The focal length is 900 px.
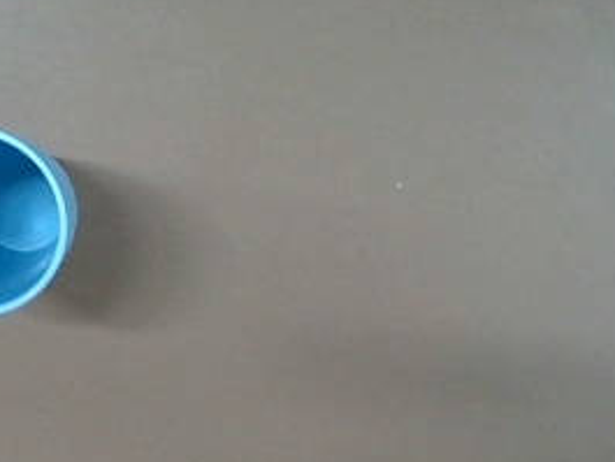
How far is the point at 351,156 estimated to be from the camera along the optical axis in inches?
19.15

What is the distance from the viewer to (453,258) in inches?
19.61

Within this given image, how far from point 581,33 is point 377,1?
10.6 centimetres

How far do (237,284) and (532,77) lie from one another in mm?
185

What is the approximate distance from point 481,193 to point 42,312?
243mm

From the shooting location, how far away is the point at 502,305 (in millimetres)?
504

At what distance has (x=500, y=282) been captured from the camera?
502mm

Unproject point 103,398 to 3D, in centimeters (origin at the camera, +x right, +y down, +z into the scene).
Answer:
(-11.3, 9.2, 48.3)

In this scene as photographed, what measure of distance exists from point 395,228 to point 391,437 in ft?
0.38

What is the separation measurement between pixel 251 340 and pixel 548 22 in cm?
22.3

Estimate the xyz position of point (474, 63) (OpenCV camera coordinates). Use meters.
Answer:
(0.084, -0.084, 0.489)

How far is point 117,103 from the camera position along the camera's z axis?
18.49 inches

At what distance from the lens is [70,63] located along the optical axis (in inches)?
18.31

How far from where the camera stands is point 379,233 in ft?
1.61

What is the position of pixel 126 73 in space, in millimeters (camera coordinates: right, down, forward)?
(-94, -81, 469)

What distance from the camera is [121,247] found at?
1.565ft

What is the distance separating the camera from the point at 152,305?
0.48m

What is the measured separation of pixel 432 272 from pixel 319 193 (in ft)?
0.25
